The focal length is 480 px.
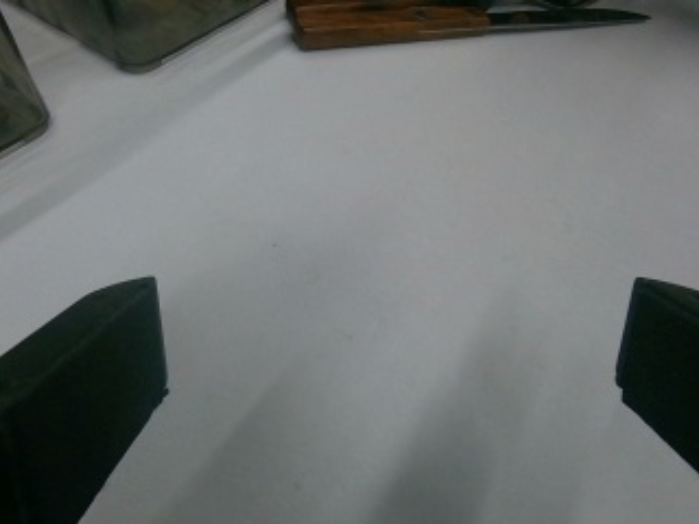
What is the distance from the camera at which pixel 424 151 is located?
0.618 ft

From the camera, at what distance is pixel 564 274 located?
0.531 ft

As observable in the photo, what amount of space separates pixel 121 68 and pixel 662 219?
22.6 centimetres

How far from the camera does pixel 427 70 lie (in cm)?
22.0

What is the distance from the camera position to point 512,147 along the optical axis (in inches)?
7.73

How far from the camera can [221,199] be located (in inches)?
6.40

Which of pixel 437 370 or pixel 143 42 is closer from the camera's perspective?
pixel 437 370

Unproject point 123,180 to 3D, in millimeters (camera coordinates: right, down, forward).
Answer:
(-78, -28, 163)

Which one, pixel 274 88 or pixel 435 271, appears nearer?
pixel 435 271

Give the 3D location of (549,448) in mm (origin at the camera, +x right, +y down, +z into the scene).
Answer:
(54, 50, 127)

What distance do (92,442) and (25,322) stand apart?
83 mm

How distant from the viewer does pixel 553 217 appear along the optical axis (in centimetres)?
17.7

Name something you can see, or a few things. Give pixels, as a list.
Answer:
- knives [387, 22]

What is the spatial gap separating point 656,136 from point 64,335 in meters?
0.239

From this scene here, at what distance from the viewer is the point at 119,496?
10.9 cm

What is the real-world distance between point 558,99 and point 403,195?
4.06 inches

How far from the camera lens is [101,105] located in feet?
0.598

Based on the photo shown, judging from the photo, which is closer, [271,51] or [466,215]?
[466,215]
